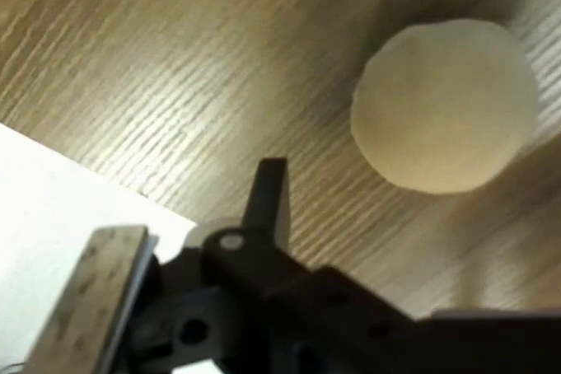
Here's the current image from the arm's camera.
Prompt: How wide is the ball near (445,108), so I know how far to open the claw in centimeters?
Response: 5.1 centimetres.

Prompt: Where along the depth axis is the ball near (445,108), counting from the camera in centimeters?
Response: 15.0 centimetres.

